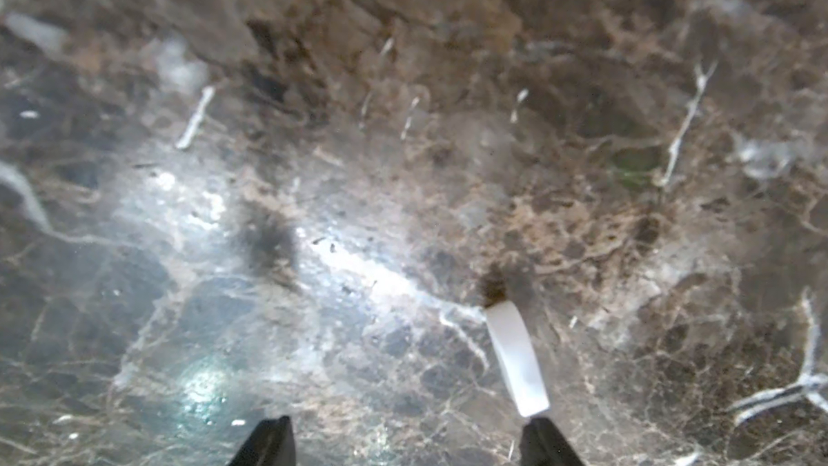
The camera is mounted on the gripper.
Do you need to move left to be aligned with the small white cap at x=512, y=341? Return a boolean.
false
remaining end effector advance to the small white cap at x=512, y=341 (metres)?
0.012
